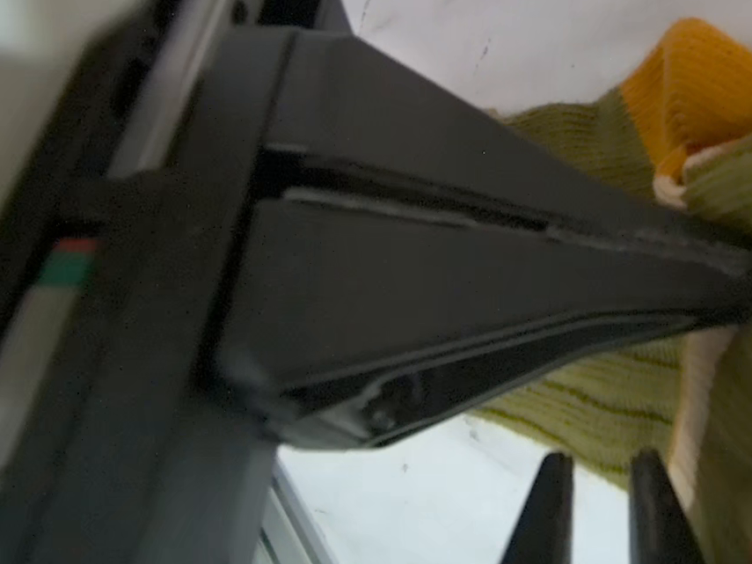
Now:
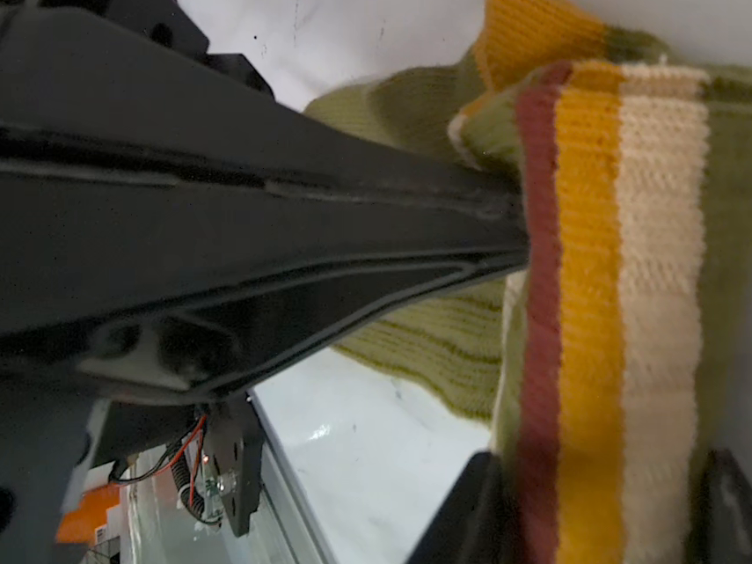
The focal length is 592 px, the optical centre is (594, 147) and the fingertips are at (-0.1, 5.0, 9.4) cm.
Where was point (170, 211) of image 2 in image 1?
[467, 253]
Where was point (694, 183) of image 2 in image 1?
out of view
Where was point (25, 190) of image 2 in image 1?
[339, 223]
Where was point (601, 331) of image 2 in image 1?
out of view
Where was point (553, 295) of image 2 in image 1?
out of view
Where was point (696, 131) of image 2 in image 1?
out of view
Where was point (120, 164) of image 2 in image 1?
[417, 201]
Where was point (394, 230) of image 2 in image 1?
[655, 283]
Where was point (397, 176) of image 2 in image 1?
[650, 226]
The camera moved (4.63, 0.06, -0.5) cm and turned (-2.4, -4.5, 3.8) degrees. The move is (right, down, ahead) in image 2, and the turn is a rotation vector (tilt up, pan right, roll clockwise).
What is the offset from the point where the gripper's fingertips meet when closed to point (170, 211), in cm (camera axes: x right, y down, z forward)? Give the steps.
In image 1: (467, 253)
Lens distortion: small
Without the rotation = (467, 253) rotated by (2.4, 4.5, -3.8) degrees = (522, 233)
Parallax in x = 522 - 170 = 352 px
Pixels from centre = 522 - 594 = -72 px
Depth = (focal length × move right - pixels from centre × move ahead) / parallax = (592 × 4.63 - (-72) × (-0.5)) / 352 = (2740.96 - 36) / 352 = 2704.96 / 352 = 7.7 cm
Right of the camera = (x - centre x) × depth / focal length = (170 - 594) × 7.7 / 592 = -5.5 cm
Down from the camera = (y - centre y) × depth / focal length = (211 - 147) × 7.7 / 592 = 0.8 cm
Offset = (right, down, depth) - fingertips = (-5.5, 0.8, 7.7) - (-0.1, 5.0, 9.4) = (-5.4, -4.2, -1.7) cm
Is that point where the fingertips would close? no
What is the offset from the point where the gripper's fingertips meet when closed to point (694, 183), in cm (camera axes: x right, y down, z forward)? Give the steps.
In image 1: out of view, so can't triangulate
Depth by eye ≈ 7.7 cm
Right of the camera = (x - centre x) × depth / focal length = (694 - 594) × 7.7 / 592 = 1.3 cm
Down from the camera = (y - centre y) × depth / focal length = (183 - 147) × 7.7 / 592 = 0.5 cm
Offset = (right, down, depth) - fingertips = (1.3, 0.5, 7.7) - (-0.1, 5.0, 9.4) = (1.4, -4.5, -1.7) cm
Is that point where the fingertips would close? no
